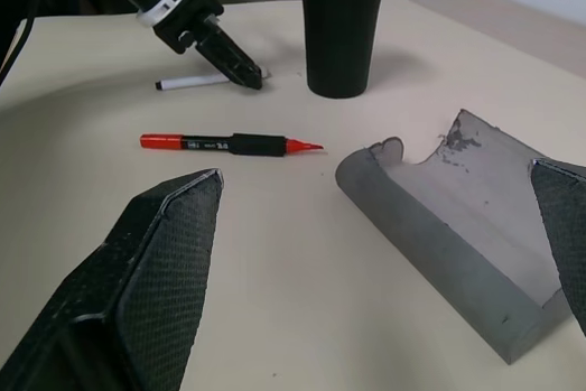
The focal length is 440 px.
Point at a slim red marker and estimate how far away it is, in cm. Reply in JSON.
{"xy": [239, 145], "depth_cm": 32.5}
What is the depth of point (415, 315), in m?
0.214
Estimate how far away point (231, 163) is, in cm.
31.8
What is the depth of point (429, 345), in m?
0.200
